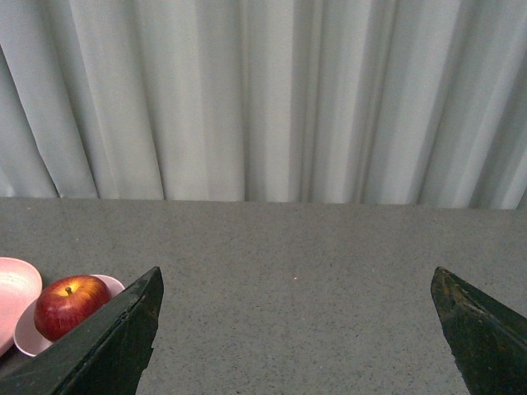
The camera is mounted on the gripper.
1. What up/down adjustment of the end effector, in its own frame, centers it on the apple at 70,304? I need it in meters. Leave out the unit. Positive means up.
-0.204
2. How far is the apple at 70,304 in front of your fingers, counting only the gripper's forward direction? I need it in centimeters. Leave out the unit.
17.3
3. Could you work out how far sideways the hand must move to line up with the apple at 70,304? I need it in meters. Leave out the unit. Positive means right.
-0.219
